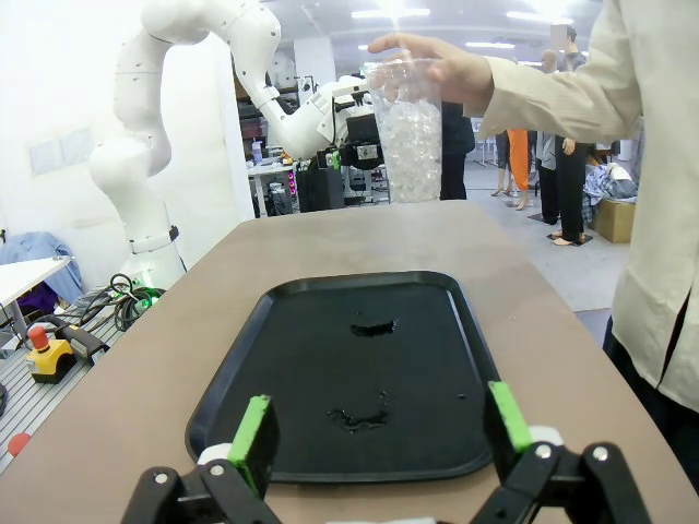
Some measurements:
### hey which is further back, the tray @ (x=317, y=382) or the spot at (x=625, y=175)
spot at (x=625, y=175)

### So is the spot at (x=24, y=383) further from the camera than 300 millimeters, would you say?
yes

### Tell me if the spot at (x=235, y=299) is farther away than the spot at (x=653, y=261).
yes

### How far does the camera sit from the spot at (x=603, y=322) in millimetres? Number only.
1827

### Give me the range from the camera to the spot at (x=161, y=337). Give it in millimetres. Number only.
466

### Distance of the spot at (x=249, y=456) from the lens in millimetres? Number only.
105

